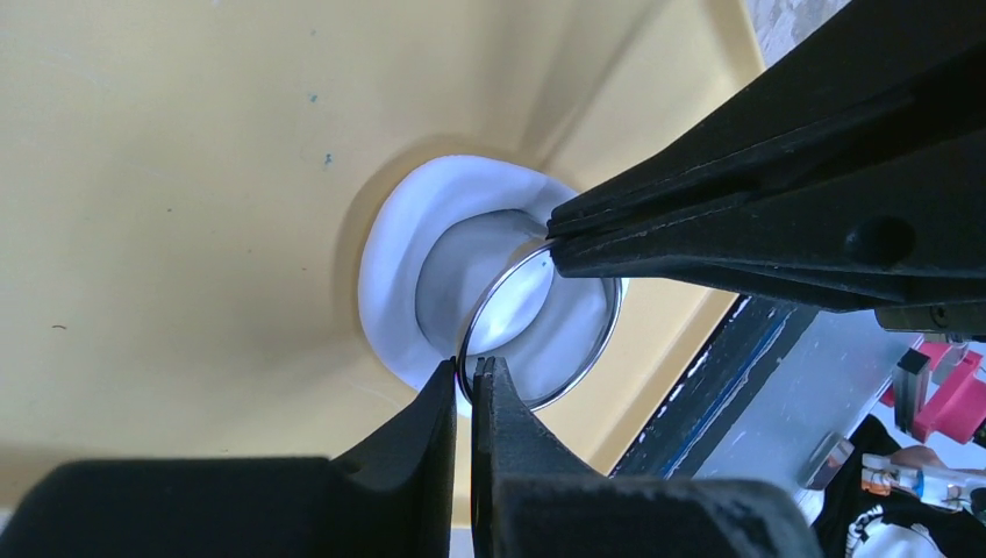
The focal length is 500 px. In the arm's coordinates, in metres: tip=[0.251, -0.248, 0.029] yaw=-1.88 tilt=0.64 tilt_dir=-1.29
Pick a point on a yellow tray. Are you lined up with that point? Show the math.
Yellow tray: pixel (220, 124)
Where the gripper would land if lowered straight down: (456, 345)
Offset right in the image: about -0.051 m
Offset up in the image: about 0.070 m
Image right, in the arm's axes = (cos(yaw), sin(yaw)) = (cos(-1.88), sin(-1.88)) = (-0.304, -0.953)
Image up, in the arm's axes = (-sin(yaw), cos(yaw)) = (0.953, -0.304)
Move = offset right * image right + offset up * image up = -0.051 * (-0.304, -0.953) + 0.070 * (0.953, -0.304) = (0.082, 0.027) m
Target = tip + move = (0.251, -0.248) + (0.082, 0.027) = (0.333, -0.221) m
Distance to move = sqrt(0.082^2 + 0.027^2) = 0.086 m
Lined up (within 0.02 m)? 0.086 >= 0.02, so no
